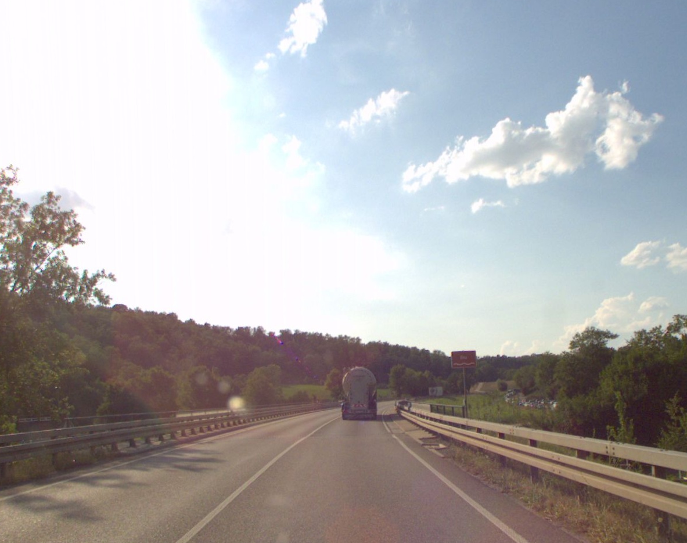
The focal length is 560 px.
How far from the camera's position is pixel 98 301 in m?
35.1

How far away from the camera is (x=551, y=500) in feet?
24.5

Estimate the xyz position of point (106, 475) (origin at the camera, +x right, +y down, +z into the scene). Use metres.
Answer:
(-4.81, 4.02, 10.63)

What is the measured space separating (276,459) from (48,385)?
28.5 metres

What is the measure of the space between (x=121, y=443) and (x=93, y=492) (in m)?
9.84

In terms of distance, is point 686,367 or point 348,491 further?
point 686,367

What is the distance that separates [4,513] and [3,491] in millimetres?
2154

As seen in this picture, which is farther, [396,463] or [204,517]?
[396,463]

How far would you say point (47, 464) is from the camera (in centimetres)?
1159

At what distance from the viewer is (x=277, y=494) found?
8260 mm

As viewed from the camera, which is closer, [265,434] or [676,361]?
[265,434]

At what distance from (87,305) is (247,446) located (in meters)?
23.8

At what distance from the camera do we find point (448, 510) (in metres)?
7.06

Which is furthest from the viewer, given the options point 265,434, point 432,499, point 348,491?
point 265,434

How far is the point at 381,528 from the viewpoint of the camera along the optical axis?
5991 millimetres

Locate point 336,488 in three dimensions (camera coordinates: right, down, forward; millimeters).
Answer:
(-133, 3532, 8841)

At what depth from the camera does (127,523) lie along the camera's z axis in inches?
249

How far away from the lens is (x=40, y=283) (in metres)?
31.6

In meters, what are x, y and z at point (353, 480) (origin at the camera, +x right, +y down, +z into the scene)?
(0.17, 3.72, 9.69)

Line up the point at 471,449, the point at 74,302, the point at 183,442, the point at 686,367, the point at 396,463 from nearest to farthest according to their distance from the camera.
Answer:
1. the point at 396,463
2. the point at 471,449
3. the point at 183,442
4. the point at 74,302
5. the point at 686,367

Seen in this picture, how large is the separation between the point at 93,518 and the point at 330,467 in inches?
236

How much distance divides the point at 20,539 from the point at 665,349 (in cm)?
5302

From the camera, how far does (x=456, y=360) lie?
20.8 m
